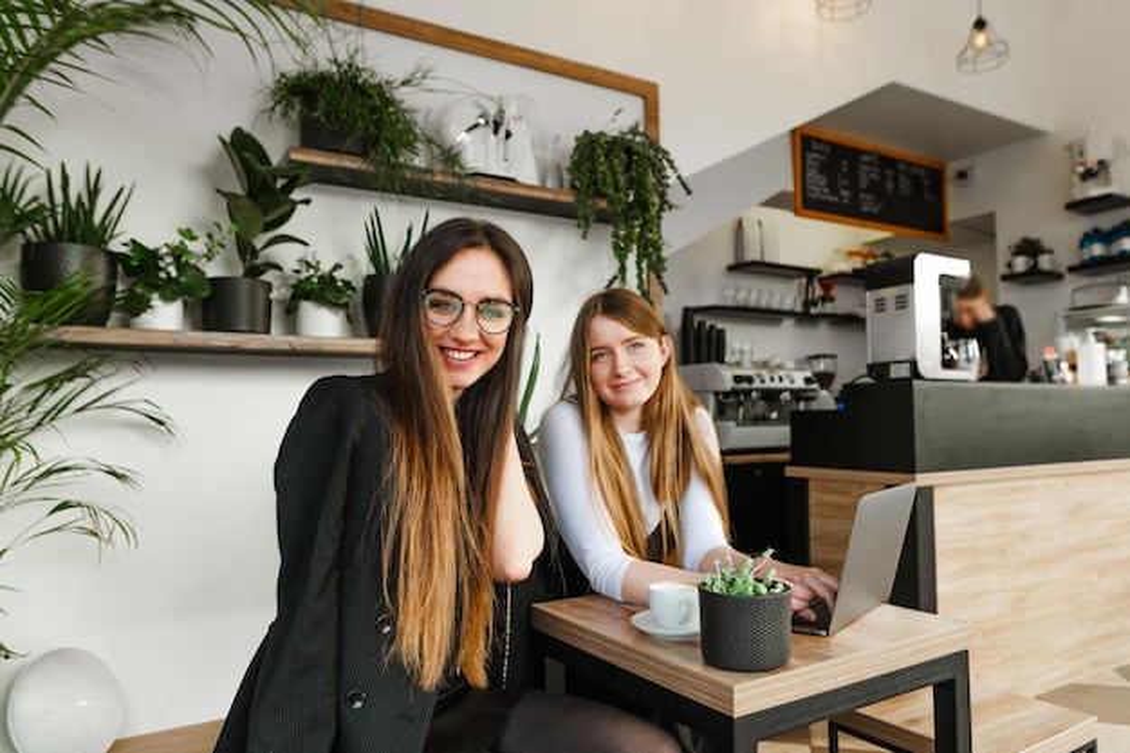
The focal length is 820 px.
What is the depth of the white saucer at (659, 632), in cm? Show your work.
Edges: (630, 619), (700, 636)
Real size ≈ 9.5 cm
Apparent size = √((700 - 630)² + (636 - 619)²) = 72 px
Distance = focal length · real size / apparent size = 820 · 9.5 / 72 = 108.2 cm
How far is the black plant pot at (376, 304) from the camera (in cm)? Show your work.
Edges: (385, 273), (368, 336)
Real size ≈ 20.6 cm
Apparent size = √((385 - 368)² + (336 - 273)²) = 65 px
Distance = focal length · real size / apparent size = 820 · 20.6 / 65 = 259.9 cm
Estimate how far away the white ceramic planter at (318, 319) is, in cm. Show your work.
Edges: (294, 322), (349, 325)
Real size ≈ 16.7 cm
Apparent size = √((349 - 294)² + (325 - 322)²) = 55 px
Distance = focal length · real size / apparent size = 820 · 16.7 / 55 = 249.0 cm
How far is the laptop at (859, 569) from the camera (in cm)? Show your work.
Edges: (912, 482), (825, 635)
Real size ≈ 24.4 cm
Apparent size = √((912 - 825)² + (635 - 482)²) = 176 px
Distance = focal length · real size / apparent size = 820 · 24.4 / 176 = 113.7 cm
